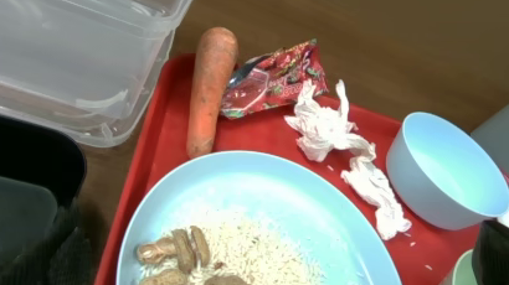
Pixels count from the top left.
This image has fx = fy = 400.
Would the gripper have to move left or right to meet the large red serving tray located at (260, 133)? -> left
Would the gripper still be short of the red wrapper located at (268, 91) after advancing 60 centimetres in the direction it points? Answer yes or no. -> No
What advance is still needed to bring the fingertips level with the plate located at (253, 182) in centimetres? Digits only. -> 16.6
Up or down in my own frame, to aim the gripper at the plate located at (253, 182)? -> down
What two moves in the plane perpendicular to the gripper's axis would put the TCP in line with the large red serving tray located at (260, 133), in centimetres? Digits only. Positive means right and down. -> [-1.8, 10.7]
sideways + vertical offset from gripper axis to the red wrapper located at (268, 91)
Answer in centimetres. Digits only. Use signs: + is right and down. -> [-1.2, 8.6]
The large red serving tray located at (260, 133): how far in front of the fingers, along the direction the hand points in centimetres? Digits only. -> 22.9
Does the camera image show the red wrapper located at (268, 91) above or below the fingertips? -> Above
